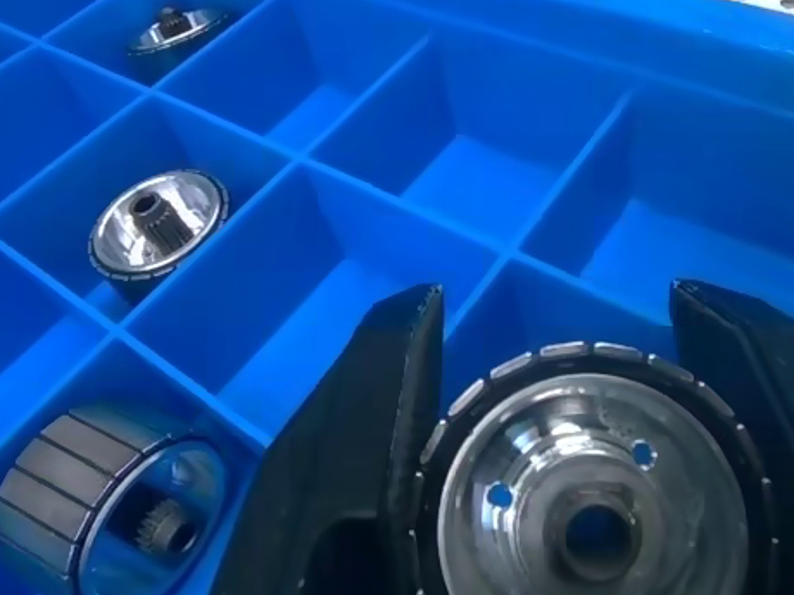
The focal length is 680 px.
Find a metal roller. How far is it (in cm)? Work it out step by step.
Pixel: (109, 502)
Edge pixels: (24, 450), (190, 561)
Size in the image = √((190 - 24)² + (561 - 450)²) = 200 px
True size ≈ 3.7 cm
Distance = focal length × true size / size in the image = 680 × 3.7 / 200 = 12.6 cm
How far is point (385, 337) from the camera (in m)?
0.09
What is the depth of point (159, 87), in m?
0.18
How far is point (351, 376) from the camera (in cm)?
8.1
